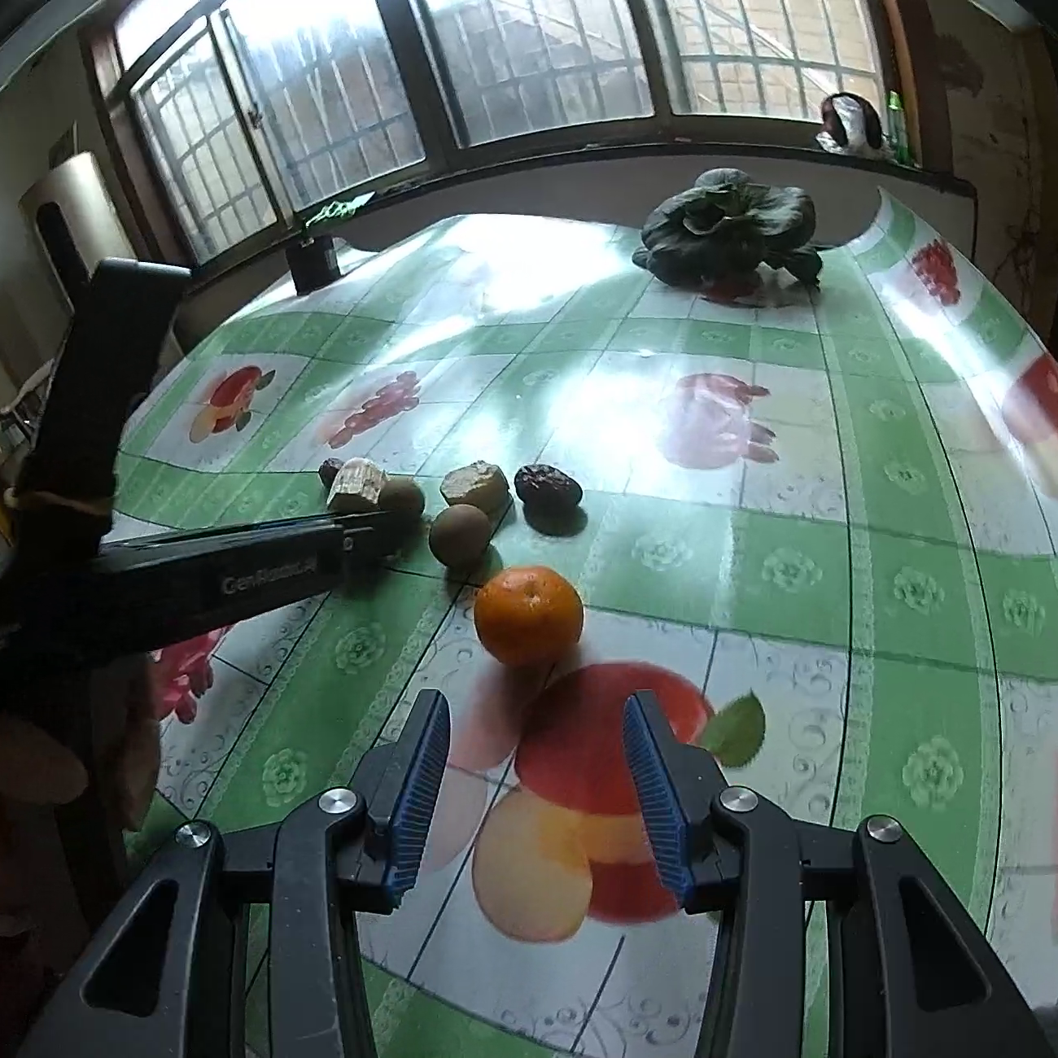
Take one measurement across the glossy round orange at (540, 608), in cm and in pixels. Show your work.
Physical size ≈ 3.3 cm
Endpoints: (493, 657), (568, 581)
Size in pixels = √((568 − 493)² + (657 − 581)²) = 107 px
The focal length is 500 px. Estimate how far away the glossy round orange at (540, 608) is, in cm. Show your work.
Distance from the camera = focal length × physical size / size in pixels = 500 × 3.3 / 107 = 15.4 cm
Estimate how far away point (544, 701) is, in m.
0.156
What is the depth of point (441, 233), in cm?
46.6
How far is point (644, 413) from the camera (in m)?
0.245
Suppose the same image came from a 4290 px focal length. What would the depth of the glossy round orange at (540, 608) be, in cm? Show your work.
Distance from the camera = focal length × physical size / size in pixels = 4290 × 3.3 / 107 = 132.3 cm
